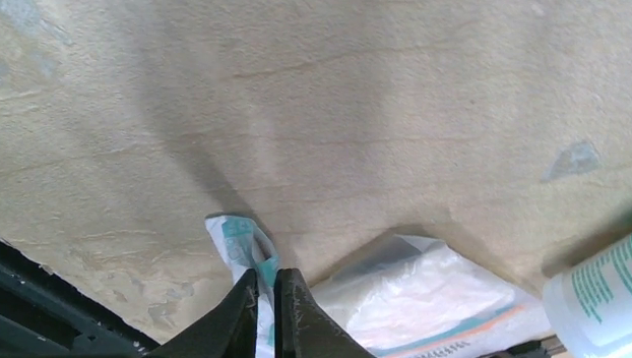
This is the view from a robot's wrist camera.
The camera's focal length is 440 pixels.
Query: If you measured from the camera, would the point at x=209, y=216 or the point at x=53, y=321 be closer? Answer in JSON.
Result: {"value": "point at x=209, y=216"}
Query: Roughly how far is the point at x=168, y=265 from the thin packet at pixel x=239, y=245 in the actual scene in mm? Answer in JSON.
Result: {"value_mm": 36}
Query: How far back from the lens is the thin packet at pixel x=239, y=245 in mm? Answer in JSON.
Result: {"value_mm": 138}
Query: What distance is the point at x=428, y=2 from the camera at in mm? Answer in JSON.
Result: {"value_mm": 97}
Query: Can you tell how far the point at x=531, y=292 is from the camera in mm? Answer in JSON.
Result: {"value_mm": 200}
